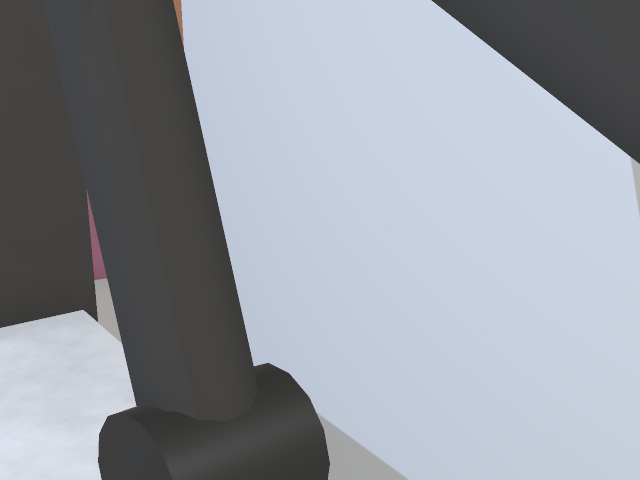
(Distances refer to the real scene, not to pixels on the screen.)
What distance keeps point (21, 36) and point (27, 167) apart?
101mm

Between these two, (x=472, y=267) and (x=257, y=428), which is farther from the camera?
(x=472, y=267)

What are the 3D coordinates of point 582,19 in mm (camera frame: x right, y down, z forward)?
(53, -45, 236)

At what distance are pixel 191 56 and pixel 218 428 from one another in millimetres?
557

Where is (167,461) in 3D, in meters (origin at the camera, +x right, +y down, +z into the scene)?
(-0.057, 0.083, 0.436)

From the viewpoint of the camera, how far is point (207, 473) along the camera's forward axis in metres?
0.442

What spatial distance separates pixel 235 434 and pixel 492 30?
0.241m

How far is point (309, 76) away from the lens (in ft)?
2.623

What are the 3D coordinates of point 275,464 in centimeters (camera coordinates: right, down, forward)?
(-1.8, 8.9, 46.1)

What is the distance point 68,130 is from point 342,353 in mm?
284

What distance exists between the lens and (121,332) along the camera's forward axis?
1.535ft

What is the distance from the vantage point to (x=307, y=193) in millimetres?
832

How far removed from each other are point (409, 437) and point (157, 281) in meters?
0.363

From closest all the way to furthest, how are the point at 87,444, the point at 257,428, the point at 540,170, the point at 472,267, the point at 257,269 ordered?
the point at 257,428
the point at 540,170
the point at 472,267
the point at 87,444
the point at 257,269

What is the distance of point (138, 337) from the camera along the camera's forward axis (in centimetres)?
45.7

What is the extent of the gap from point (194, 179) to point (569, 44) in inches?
9.42

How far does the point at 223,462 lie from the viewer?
448 mm

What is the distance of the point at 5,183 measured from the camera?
89.8cm

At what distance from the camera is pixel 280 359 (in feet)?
3.012

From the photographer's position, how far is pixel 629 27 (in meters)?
0.228

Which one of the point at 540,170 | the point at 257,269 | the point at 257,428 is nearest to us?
the point at 257,428

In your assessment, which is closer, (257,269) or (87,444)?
(87,444)

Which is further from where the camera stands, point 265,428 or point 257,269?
point 257,269
